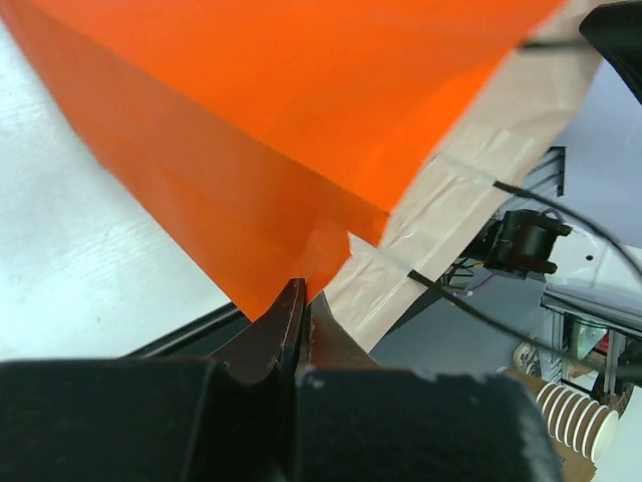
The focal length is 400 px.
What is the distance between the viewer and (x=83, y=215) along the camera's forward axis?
1.008 ft

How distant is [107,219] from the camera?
0.318 meters

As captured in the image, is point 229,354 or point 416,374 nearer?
point 416,374

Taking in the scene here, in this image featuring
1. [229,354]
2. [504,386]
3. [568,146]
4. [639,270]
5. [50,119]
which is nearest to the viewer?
[504,386]

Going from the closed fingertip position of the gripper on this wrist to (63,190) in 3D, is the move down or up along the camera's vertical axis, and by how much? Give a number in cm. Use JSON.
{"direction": "up", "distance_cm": 5.9}

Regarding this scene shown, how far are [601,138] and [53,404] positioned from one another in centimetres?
81.7

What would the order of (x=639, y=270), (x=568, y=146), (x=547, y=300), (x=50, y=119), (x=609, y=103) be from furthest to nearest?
(x=547, y=300) → (x=568, y=146) → (x=609, y=103) → (x=639, y=270) → (x=50, y=119)

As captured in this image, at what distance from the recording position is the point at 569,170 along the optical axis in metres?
0.719

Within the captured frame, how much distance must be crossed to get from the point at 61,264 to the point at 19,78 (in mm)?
135

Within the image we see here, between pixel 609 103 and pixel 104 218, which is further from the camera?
pixel 609 103

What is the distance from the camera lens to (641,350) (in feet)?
4.114

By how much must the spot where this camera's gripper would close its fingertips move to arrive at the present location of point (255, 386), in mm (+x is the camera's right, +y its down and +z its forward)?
(-2, -1, -103)

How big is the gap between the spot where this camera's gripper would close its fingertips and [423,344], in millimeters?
496

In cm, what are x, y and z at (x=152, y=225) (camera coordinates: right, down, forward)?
(-14.3, -1.7, 33.9)

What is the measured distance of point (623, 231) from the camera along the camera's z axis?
69.6 cm

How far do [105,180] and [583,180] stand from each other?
763 mm

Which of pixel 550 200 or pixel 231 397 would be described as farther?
pixel 550 200

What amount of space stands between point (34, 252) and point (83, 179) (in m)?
0.066

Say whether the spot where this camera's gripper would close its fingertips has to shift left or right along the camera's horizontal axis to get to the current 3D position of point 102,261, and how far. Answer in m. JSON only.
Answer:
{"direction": "left", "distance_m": 0.173}

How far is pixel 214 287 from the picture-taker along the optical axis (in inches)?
15.12

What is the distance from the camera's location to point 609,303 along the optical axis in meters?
0.731

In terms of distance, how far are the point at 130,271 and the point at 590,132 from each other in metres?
0.733

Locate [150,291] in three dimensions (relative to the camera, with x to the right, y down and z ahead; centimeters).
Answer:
(-14.9, 4.1, 35.0)

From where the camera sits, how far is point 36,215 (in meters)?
0.290

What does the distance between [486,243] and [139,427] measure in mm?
518

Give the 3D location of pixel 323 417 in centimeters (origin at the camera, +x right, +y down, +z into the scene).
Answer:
(0.0, 1.3, 3.0)

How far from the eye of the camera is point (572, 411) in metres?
0.634
